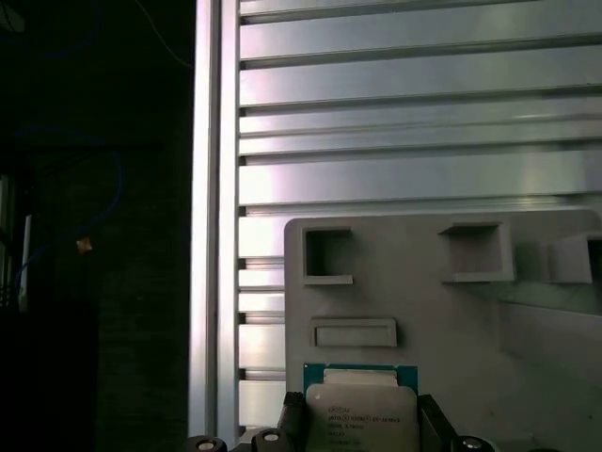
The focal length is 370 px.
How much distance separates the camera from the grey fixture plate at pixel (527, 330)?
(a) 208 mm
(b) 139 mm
(a)
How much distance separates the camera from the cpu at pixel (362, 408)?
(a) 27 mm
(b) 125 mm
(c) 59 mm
(b)
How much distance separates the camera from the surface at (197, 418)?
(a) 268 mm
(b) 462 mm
(a)
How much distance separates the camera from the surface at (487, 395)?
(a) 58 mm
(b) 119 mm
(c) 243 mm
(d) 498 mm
(c)
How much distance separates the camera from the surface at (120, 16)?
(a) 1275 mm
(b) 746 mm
(a)
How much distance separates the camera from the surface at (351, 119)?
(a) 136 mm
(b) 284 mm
(b)
